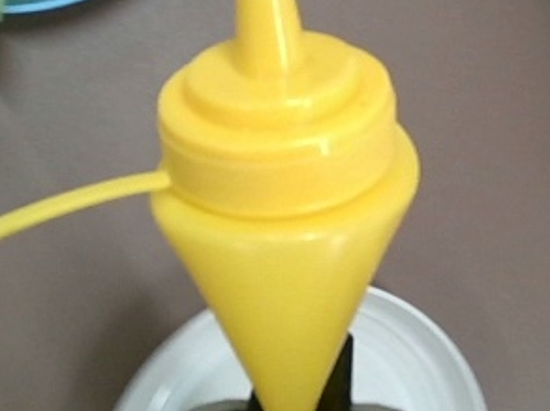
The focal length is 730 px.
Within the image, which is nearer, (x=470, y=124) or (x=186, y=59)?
(x=186, y=59)

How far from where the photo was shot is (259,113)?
0.344 feet

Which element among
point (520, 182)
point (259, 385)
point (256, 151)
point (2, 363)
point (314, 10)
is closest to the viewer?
point (256, 151)

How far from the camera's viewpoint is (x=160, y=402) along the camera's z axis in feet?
1.19

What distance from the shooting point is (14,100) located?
1.178 feet

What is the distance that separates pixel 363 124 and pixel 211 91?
0.02m

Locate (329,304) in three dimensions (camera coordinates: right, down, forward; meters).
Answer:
(0.009, 0.015, 0.117)

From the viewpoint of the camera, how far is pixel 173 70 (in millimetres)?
377

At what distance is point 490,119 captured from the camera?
420 millimetres

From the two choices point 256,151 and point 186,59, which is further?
point 186,59

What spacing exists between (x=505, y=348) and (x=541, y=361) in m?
0.03

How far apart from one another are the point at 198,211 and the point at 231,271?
10 millimetres

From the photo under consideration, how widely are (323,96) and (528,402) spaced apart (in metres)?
0.37

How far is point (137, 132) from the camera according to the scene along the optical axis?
0.37 meters

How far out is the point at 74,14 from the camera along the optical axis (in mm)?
365

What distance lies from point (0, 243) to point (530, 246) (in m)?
0.29

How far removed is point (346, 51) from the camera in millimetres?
113

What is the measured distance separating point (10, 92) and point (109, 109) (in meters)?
0.05

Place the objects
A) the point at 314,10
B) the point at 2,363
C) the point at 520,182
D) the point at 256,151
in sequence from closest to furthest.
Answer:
the point at 256,151 → the point at 2,363 → the point at 314,10 → the point at 520,182

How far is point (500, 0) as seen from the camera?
0.42m

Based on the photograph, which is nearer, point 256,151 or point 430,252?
point 256,151

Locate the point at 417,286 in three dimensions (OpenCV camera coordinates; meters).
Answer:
(0.080, 0.045, 0.409)

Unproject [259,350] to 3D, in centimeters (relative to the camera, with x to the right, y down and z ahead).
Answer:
(-0.2, 2.3, 12.1)
